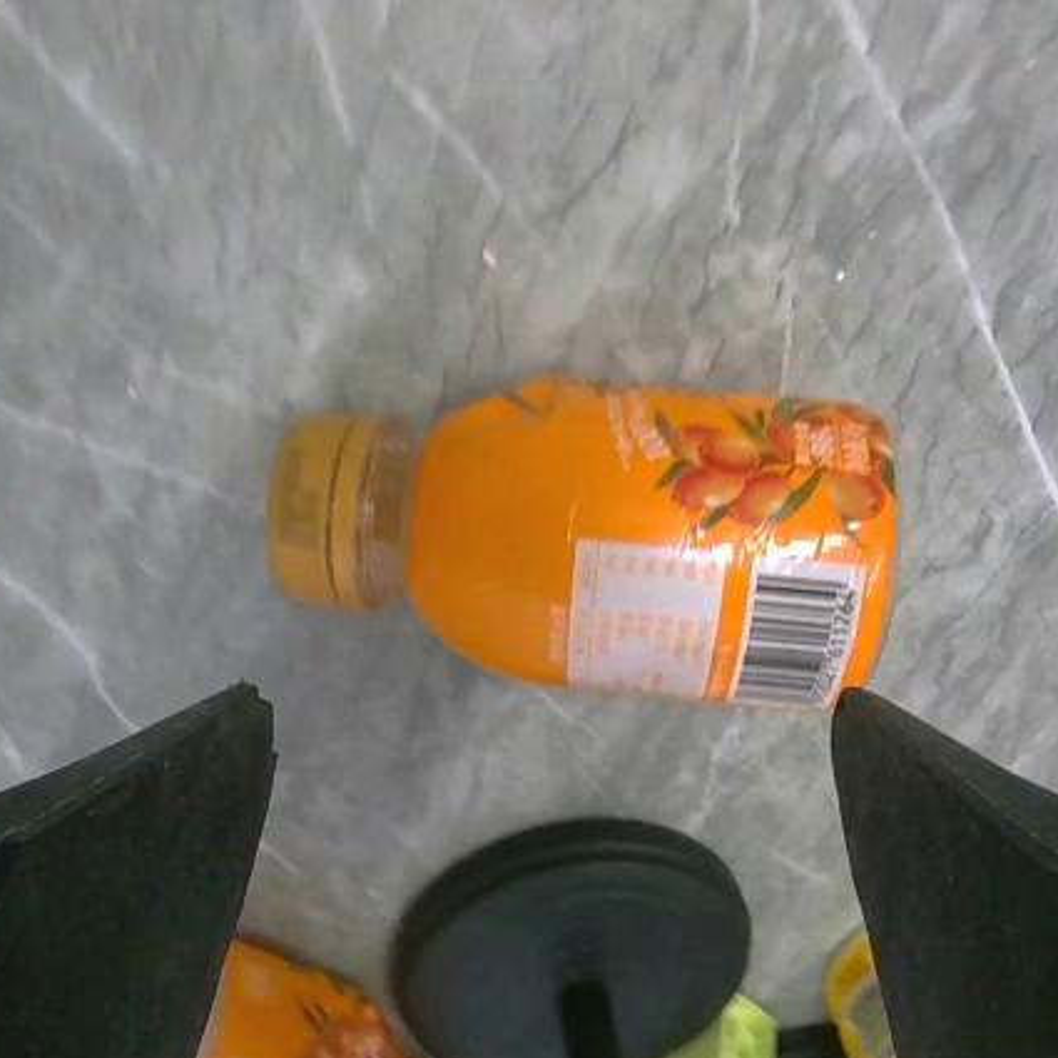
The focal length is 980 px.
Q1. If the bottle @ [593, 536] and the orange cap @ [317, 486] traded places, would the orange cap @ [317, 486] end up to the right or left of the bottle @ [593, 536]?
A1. Right.

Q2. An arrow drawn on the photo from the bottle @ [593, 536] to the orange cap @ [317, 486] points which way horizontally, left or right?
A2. Left.

